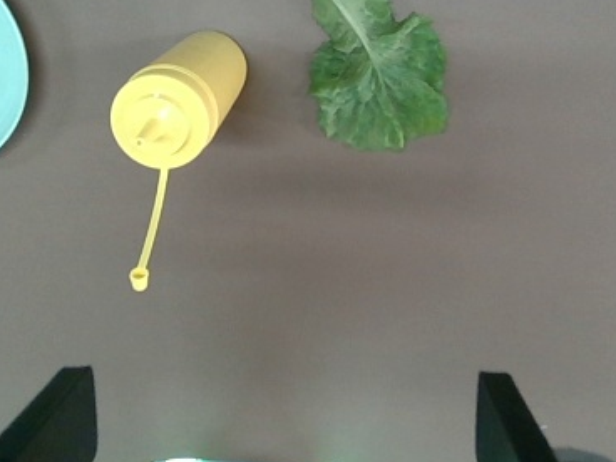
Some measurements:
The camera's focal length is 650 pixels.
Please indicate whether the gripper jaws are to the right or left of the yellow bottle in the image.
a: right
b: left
a
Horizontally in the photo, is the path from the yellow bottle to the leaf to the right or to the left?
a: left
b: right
b
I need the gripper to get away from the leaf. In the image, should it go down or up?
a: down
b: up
a
